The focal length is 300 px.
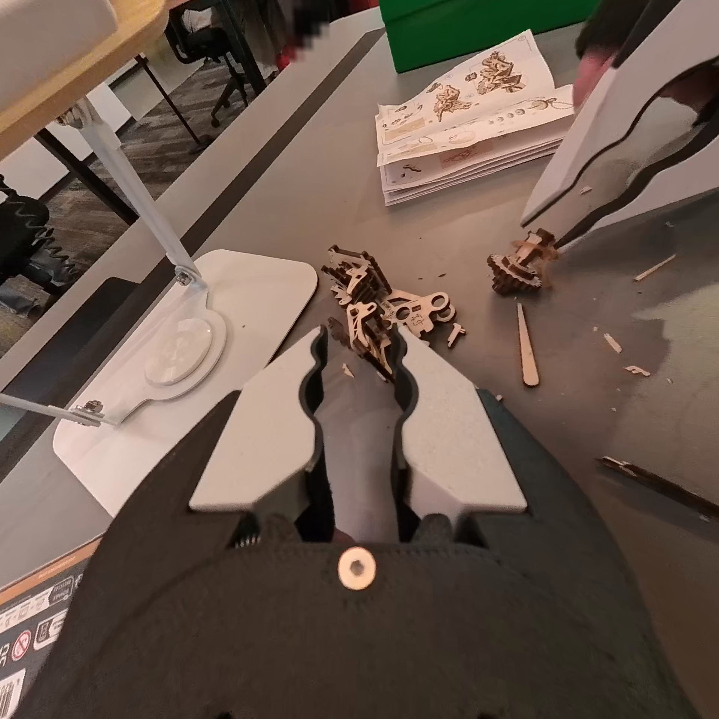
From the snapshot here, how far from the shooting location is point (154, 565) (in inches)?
2.09

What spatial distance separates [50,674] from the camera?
0.042m

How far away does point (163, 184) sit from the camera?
2.399 meters

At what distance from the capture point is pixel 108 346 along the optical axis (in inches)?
11.83

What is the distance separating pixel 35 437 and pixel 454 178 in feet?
1.403

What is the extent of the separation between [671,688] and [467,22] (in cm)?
52.2

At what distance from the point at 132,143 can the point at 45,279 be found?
2.945 meters

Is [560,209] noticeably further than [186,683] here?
Yes

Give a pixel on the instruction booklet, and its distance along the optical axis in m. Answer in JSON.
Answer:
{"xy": [467, 129], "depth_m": 0.257}

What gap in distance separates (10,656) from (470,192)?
39.8 centimetres

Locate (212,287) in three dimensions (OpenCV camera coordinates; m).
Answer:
(-0.140, -0.069, 0.287)

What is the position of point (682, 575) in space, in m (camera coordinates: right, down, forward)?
(0.118, 0.079, 0.111)

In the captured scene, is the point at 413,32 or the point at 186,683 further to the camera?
the point at 413,32

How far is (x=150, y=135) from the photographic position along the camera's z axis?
319.3cm

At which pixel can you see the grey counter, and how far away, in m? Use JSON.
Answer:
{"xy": [427, 242], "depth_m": 0.234}

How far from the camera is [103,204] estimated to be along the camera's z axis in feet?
8.561

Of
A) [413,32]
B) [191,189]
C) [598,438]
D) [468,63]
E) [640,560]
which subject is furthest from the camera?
[191,189]

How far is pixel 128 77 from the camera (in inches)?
140.51

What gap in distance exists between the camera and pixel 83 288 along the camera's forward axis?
381mm
